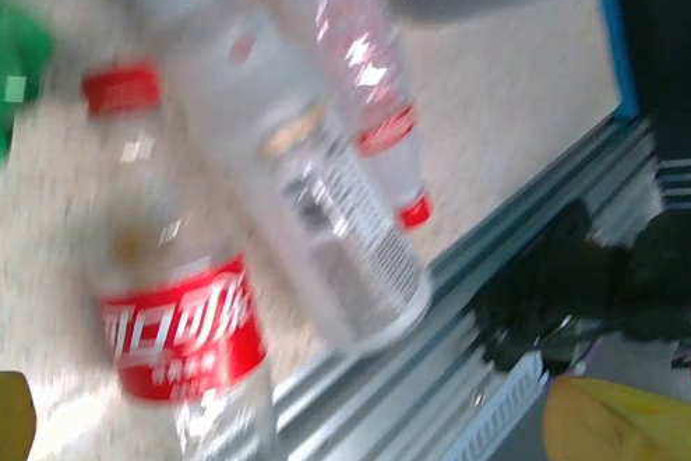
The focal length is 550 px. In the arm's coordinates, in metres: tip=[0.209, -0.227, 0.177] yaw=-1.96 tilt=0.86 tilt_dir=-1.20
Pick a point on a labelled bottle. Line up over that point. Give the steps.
Labelled bottle: pixel (169, 281)
Spot straight below the gripper: (31, 312)
Offset right in the picture ≈ 0.032 m
Offset up in the picture ≈ 0.014 m
Picture right, in the arm's axes = (cos(yaw), sin(yaw)) = (cos(-1.96), sin(-1.96)) = (-0.379, -0.925)
Picture up, in the arm's axes = (-sin(yaw), cos(yaw)) = (0.925, -0.379)
Move = offset right × picture right + offset up × picture up = 0.032 × (-0.379, -0.925) + 0.014 × (0.925, -0.379) = (0.001, -0.035) m
Target = tip + move = (0.209, -0.227) + (0.001, -0.035) = (0.210, -0.262) m
Length of the move = √(0.001² + (-0.035)²) = 0.035 m
Lined up already (within 0.02 m)? 0.035 ≥ 0.02, so no
